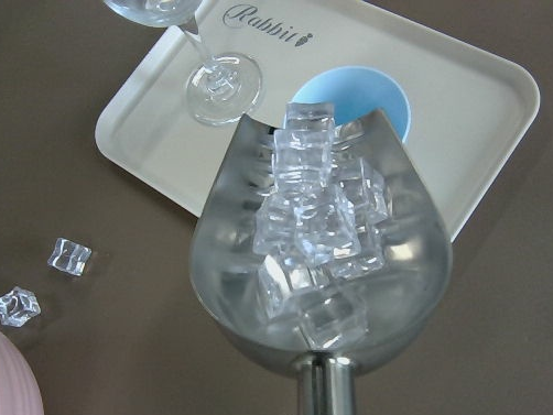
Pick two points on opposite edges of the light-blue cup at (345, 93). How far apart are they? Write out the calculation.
Physical span ≈ 6.7 cm
Endpoints: (304, 84), (410, 109)
Span in pixels = √((410 − 304)² + (109 − 84)²) = 109 px
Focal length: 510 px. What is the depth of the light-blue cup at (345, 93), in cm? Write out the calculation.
Depth = focal length × physical span / span in pixels = 510 × 6.7 / 109 = 31.3 cm
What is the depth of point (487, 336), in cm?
33.2
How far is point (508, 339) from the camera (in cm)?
32.8
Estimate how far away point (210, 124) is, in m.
0.42
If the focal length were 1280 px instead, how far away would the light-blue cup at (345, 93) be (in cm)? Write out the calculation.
Depth = focal length × physical span / span in pixels = 1280 × 6.7 / 109 = 78.7 cm
